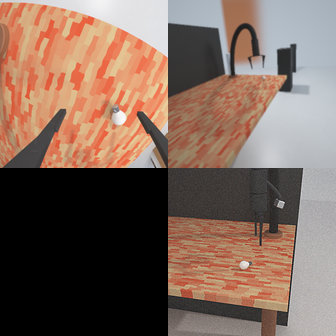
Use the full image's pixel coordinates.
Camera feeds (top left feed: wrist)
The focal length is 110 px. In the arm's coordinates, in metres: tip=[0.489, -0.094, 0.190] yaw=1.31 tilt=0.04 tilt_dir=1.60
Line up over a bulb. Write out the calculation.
Bulb: pixel (117, 116)
Spot straight below the gripper: (98, 89)
Gap right in the image ~ 0.041 m
Gap up in the image ~ -0.047 m
Image right, in the arm's axes = (cos(yaw), sin(yaw)) = (cos(1.31), sin(1.31)) = (0.258, 0.966)
Image up, in the arm's axes = (-sin(yaw), cos(yaw)) = (-0.966, 0.258)
Move = gap right * image right + gap up * image up = 0.041 * (0.258, 0.966) + (-0.047) * (-0.966, 0.258) = (0.056, 0.027) m
Goal = tip + move = (0.489, -0.094) + (0.056, 0.027) = (0.545, -0.067) m
Distance to move = sqrt(0.056**2 + 0.027**2) = 0.062 m
Lined up before the move (within 0.02 m)? 0.062 >= 0.02, so no
